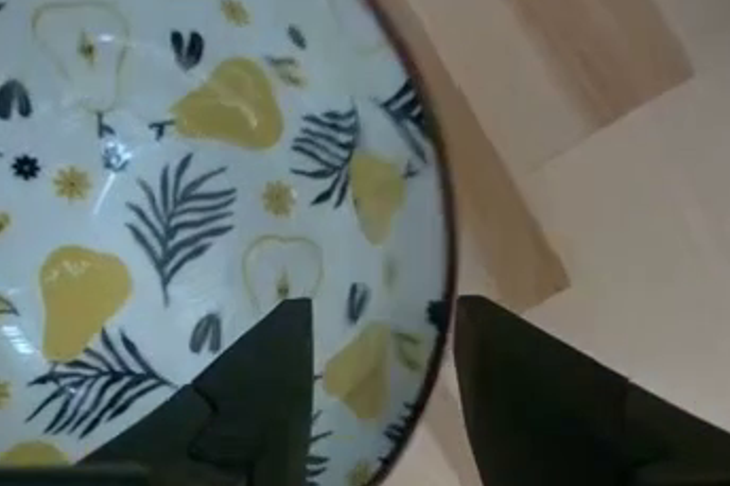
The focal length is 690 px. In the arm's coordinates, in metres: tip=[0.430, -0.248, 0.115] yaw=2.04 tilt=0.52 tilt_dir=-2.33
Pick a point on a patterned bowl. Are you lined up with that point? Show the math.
Patterned bowl: at (79, 162)
Spot straight below the gripper: (390, 333)
Gap right in the image ~ -0.072 m
Gap up in the image ~ 0.037 m
Image right, in the arm's axes = (cos(yaw), sin(yaw)) = (cos(2.04), sin(2.04)) = (-0.452, 0.892)
Image up, in the arm's axes = (-sin(yaw), cos(yaw)) = (-0.892, -0.452)
Move = gap right * image right + gap up * image up = -0.072 * (-0.452, 0.892) + 0.037 * (-0.892, -0.452) = (0.000, -0.081) m
Goal = tip + move = (0.430, -0.248) + (0.000, -0.081) = (0.430, -0.329) m
Length of the move = sqrt(0.000**2 + (-0.081)**2) = 0.081 m
Lined up (within 0.02 m)? 0.081 >= 0.02, so no
